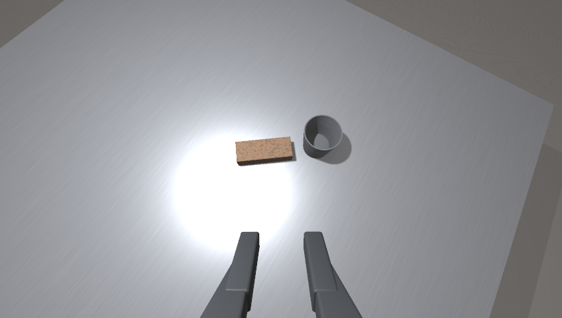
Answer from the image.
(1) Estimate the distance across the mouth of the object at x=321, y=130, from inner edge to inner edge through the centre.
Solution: About 6.7 centimetres
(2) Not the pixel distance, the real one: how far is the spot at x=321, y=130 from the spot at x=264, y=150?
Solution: About 12.6 centimetres
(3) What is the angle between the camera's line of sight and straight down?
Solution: About 18°
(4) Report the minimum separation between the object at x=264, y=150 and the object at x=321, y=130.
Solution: About 2.5 centimetres
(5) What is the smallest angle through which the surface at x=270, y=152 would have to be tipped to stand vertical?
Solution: About 90°
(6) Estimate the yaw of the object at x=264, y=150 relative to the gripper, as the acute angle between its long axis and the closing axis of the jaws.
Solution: About 7°
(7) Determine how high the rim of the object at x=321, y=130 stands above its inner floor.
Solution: About 6.5 centimetres
